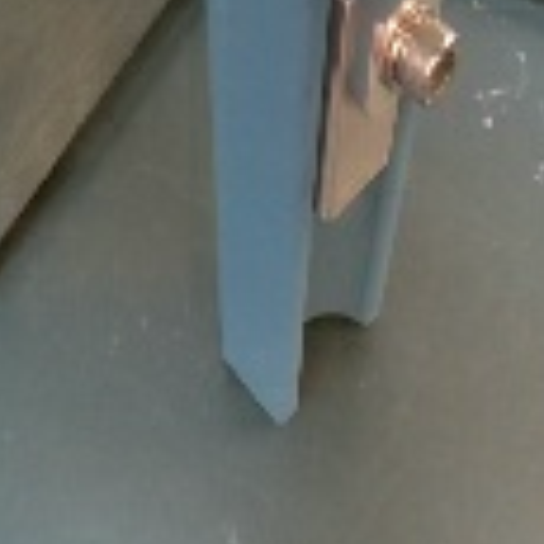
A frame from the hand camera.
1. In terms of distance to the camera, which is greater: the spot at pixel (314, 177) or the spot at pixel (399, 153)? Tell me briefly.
The spot at pixel (399, 153) is farther.
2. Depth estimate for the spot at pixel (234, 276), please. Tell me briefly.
It's roughly 0.172 m from the lens.
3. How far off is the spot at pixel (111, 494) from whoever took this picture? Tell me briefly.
0.176 m from the camera.
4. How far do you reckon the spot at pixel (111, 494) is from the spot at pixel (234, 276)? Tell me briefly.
The distance is about 0.049 m.
